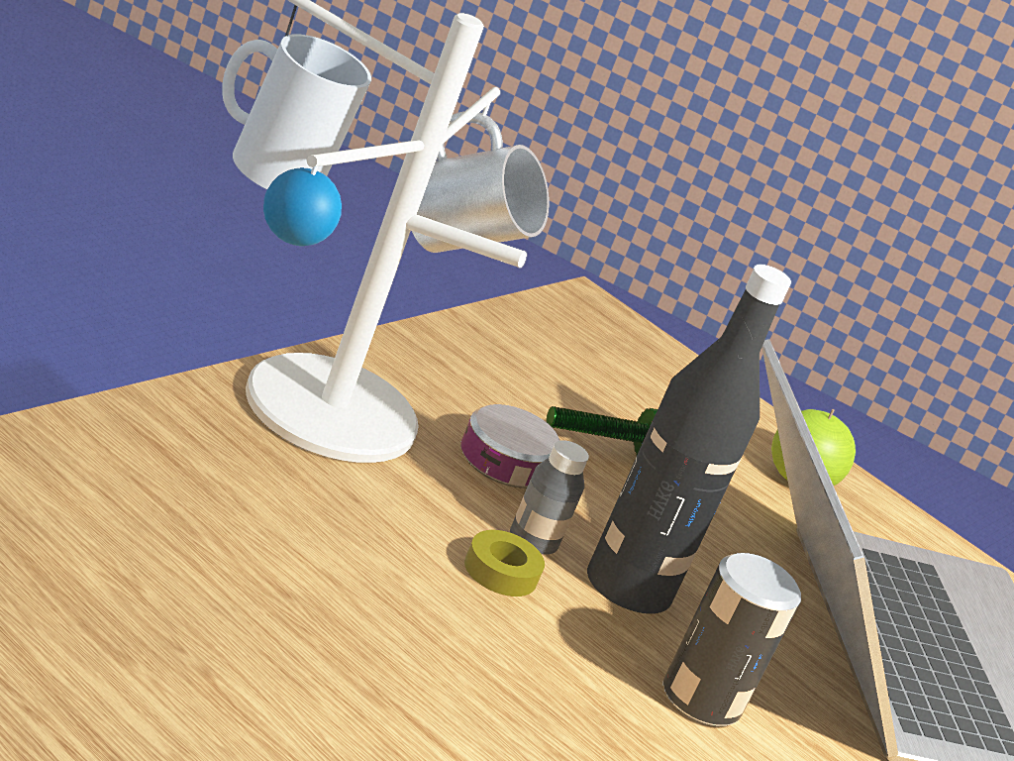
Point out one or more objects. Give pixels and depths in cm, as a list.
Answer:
- laptop (916, 616): 171.4 cm

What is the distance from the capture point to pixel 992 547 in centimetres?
403.7

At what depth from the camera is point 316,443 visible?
1.620m

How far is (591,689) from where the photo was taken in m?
1.478

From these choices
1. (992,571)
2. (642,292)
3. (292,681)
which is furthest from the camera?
(642,292)

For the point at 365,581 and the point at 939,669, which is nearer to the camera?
the point at 365,581

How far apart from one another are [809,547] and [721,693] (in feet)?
0.968

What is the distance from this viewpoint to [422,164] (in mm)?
1569

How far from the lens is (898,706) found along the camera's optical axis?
1.579 m

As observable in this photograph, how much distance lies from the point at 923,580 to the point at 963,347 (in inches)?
100.66

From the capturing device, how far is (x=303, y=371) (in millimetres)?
1710

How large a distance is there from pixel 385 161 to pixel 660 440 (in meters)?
3.187

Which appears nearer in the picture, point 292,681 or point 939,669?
point 292,681

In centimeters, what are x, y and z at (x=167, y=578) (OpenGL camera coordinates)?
(-24.6, -14.3, -141.7)

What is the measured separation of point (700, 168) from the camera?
14.249 feet

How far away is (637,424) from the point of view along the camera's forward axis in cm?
179.7

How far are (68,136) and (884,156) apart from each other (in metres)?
1.747

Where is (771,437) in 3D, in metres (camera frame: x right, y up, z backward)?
(0.263, -0.057, -1.945)
